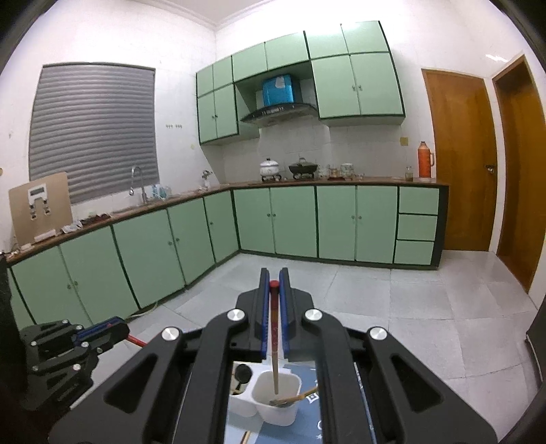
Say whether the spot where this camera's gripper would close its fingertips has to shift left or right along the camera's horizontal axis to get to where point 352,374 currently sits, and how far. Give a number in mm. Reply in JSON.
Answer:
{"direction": "right", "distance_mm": 23}

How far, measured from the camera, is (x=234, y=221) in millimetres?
2353

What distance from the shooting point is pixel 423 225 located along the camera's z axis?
4.708 ft

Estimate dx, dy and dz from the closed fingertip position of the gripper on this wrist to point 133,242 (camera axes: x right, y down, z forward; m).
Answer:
(-1.021, 0.105, 1.143)

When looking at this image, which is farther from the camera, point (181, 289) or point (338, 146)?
point (338, 146)

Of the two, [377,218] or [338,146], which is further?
[338,146]

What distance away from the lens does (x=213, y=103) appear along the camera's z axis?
85.33 inches

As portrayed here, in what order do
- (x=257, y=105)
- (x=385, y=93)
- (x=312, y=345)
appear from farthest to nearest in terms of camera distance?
(x=257, y=105)
(x=385, y=93)
(x=312, y=345)

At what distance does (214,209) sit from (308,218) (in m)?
0.931

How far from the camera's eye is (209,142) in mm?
2436

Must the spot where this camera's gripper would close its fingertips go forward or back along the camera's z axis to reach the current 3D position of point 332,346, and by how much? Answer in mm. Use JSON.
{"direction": "back", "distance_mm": 68}

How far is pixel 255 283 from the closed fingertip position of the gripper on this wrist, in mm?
1704

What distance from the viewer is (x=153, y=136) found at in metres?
1.845

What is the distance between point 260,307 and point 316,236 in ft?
6.254

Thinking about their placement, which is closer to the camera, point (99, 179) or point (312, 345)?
point (312, 345)

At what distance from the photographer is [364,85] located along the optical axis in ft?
4.621

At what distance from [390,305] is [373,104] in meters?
1.606

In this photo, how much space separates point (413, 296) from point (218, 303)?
149.6cm

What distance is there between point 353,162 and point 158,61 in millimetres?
2613

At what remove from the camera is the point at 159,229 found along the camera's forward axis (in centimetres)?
145.9

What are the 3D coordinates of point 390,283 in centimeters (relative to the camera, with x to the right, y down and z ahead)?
(95.0, 49.1, 146.0)

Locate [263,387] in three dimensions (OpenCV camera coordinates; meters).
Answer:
(-0.017, 0.276, 0.271)

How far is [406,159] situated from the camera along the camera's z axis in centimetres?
179.4

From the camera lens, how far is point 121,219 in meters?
1.189

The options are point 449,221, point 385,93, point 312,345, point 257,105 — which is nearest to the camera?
point 312,345

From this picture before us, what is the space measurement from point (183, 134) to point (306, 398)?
2.648 m

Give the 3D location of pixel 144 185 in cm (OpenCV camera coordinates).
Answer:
(-132.3, -38.2, 183.3)
